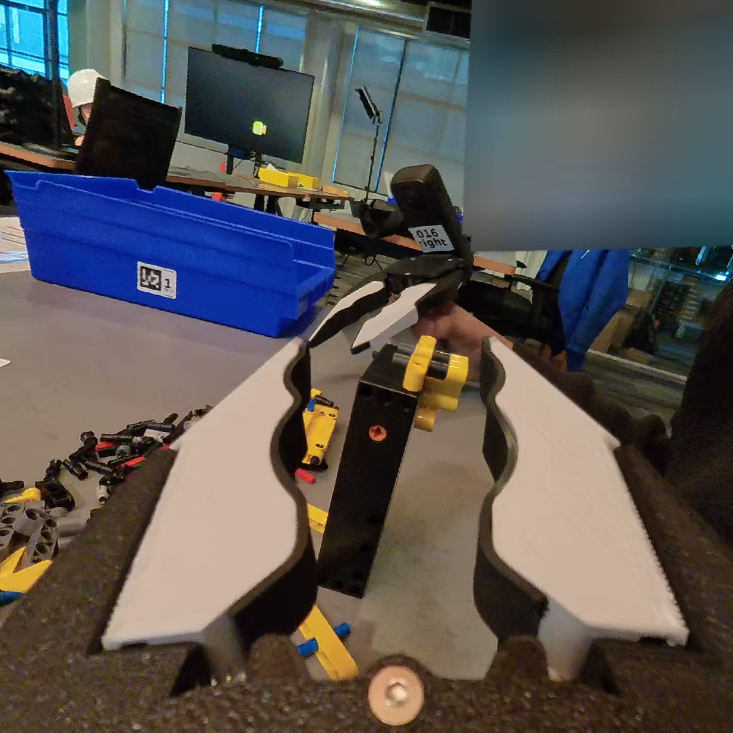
Operator: What's the camera's distance to the grey table at (88, 375)?
Robot: 14.3 in
Operator: What's the camera's distance to the long black block at (372, 468)?
Robot: 7.5 in
Operator: What's the camera's distance to the spot at pixel (223, 607)?
Robot: 2.5 in
Operator: What's the camera's distance to the spot at pixel (394, 500)?
Robot: 11.4 in
Operator: What's the camera's distance to the spot at pixel (158, 261)?
Robot: 19.7 in
Operator: What's the camera's distance to the spot at pixel (416, 286)?
Robot: 16.3 in
